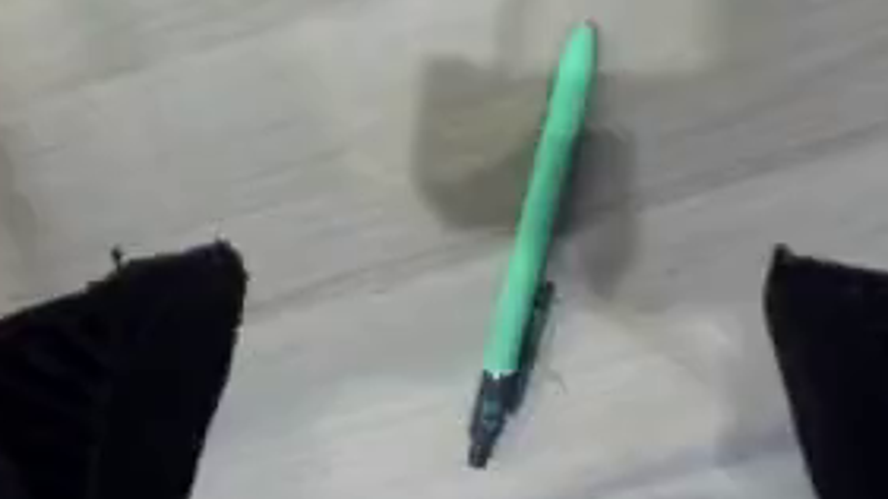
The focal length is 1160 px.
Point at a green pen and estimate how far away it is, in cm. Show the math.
Pixel: (529, 295)
Opposite edges: (482, 465), (593, 27)
Size in the image = sqrt((593 - 482)^2 + (465 - 27)^2) = 452 px
Actual size ≈ 14.7 cm
Distance from the camera = focal length * actual size / size in the image = 1160 * 14.7 / 452 = 37.7 cm
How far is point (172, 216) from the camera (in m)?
0.39
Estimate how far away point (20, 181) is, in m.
0.39
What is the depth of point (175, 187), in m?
0.38
